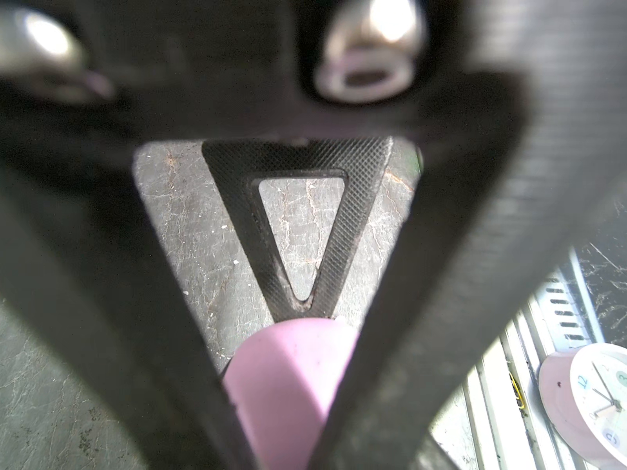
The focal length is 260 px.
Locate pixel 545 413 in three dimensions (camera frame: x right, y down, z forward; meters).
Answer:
(0.203, 0.145, 0.243)

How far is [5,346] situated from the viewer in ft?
0.890

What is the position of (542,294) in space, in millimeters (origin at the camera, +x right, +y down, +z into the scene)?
(245, 59, 291)

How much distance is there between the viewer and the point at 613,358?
0.235 meters

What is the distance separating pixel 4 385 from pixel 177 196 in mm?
242

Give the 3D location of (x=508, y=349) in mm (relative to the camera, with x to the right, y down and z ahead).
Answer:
(190, 105, 268)

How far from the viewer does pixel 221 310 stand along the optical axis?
28.6 centimetres

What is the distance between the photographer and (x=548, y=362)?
0.253 metres

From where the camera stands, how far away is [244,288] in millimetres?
297

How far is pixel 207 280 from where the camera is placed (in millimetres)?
302

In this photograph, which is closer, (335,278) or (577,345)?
(335,278)

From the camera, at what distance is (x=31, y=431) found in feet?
0.784

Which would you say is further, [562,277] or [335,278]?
[562,277]

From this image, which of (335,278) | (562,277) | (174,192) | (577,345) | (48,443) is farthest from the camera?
(174,192)

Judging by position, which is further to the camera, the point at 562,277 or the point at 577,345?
the point at 562,277

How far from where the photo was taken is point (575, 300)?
287 mm

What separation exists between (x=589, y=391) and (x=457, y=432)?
0.359 ft

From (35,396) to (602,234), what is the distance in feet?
2.061

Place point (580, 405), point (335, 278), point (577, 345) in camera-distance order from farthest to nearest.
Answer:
point (577, 345), point (580, 405), point (335, 278)

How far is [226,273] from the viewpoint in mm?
306

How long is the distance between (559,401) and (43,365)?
18.71 inches

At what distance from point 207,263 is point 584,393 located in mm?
370

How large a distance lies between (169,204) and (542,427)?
451 millimetres
